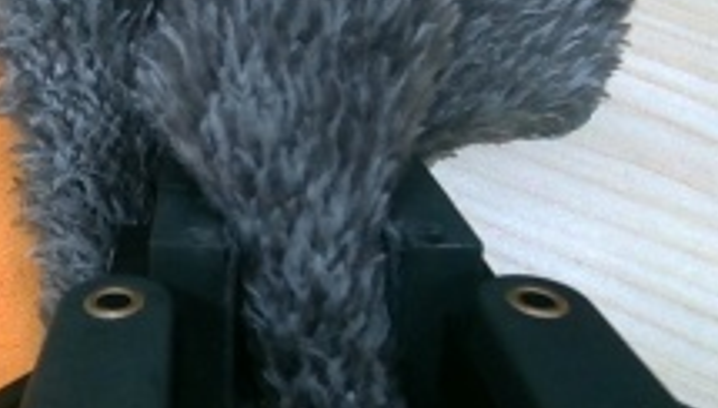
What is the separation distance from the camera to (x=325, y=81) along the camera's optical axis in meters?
0.074

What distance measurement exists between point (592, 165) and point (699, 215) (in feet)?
0.096

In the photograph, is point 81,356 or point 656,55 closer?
point 81,356

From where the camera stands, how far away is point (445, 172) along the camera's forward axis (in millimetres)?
211

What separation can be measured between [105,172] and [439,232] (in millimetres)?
38

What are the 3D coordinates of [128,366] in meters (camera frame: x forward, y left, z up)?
(0.061, 0.020, -0.014)

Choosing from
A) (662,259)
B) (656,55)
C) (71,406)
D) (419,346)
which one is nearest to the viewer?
(71,406)

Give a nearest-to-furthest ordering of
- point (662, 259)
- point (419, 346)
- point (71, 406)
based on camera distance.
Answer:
point (71, 406) → point (419, 346) → point (662, 259)

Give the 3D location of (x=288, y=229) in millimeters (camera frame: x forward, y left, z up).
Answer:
(73, 7, -2)

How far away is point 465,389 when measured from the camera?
77 mm

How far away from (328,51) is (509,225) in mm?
141

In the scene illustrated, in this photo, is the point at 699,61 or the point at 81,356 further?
the point at 699,61

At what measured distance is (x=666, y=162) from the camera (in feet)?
0.725

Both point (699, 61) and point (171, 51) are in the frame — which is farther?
point (699, 61)

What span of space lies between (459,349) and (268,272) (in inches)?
0.81

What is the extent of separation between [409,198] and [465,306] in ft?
0.044

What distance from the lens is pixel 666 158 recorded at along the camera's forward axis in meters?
0.221

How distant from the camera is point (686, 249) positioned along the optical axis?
0.693ft

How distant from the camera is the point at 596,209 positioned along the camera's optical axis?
212 mm

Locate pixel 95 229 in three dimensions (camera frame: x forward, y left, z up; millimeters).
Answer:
(82, 31, -3)

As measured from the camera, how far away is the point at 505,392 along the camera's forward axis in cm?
6.6

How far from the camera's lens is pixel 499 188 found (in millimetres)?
211
